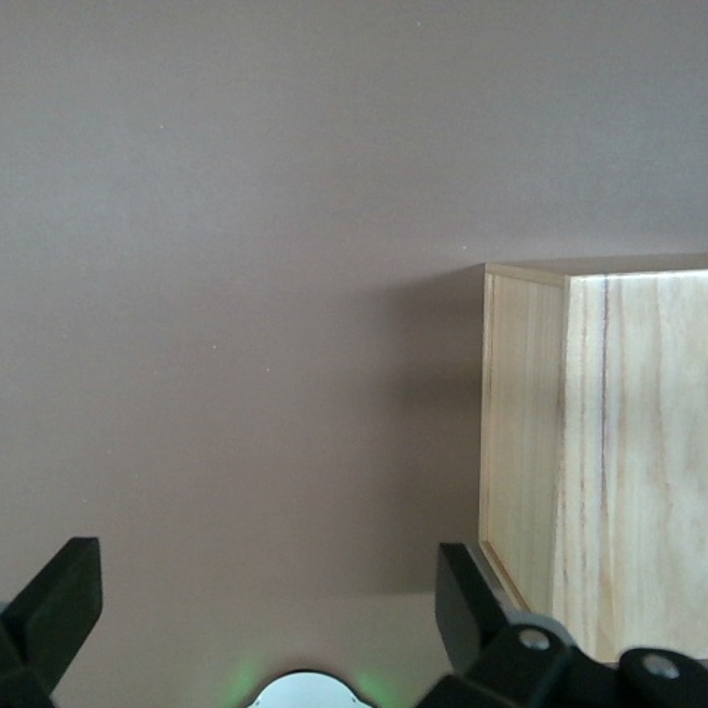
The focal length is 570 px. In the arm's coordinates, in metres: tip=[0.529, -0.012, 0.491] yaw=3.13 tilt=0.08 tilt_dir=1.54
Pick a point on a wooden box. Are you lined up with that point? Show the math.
Wooden box: at (633, 463)
Spot straight below the gripper: (297, 342)
Offset right in the image ≈ 0.275 m
Offset up in the image ≈ -0.077 m
Image right, in the arm's axes = (cos(yaw), sin(yaw)) = (cos(3.13), sin(3.13)) = (-1.000, 0.012)
Image up, in the arm's axes = (-sin(yaw), cos(yaw)) = (-0.012, -1.000)
Move = offset right * image right + offset up * image up = 0.275 * (-1.000, 0.012) + (-0.077) * (-0.012, -1.000) = (-0.274, 0.080) m
Goal = tip + move = (0.529, -0.012) + (-0.274, 0.080) = (0.255, 0.068) m
Distance to move = sqrt((-0.274)^2 + 0.080^2) = 0.285 m
Lined up (within 0.02 m)? 0.285 >= 0.02, so no
